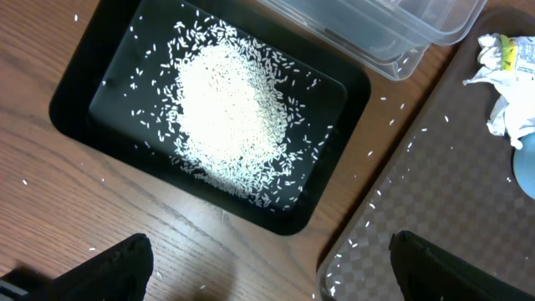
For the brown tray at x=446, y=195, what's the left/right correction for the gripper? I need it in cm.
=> 21.2 cm right to line up with the brown tray at x=446, y=195.
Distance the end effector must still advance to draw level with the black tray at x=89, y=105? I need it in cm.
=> 20.7 cm ahead.
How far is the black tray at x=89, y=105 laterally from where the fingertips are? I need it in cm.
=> Around 19.1 cm left.
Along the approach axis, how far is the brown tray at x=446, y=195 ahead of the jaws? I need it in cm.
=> 19.5 cm forward.
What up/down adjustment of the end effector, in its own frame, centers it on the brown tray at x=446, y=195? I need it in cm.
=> In the gripper's own frame, the vertical correction needed to align with the brown tray at x=446, y=195 is 11.6 cm down.
